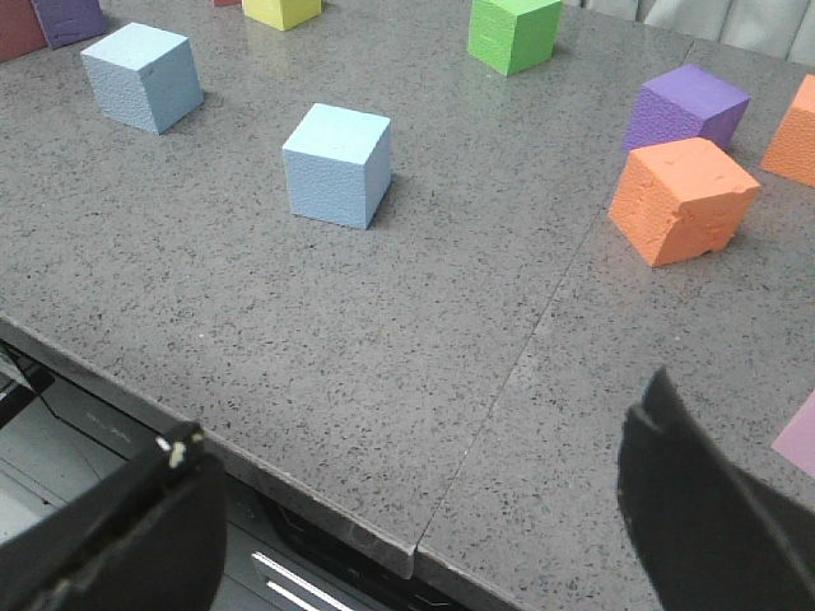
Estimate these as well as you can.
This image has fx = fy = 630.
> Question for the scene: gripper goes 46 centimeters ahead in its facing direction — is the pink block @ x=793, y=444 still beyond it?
no
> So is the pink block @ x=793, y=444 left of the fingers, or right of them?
right
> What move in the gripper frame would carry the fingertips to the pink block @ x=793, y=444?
right by 20.5 centimeters; down by 12.6 centimeters; forward by 19.3 centimeters
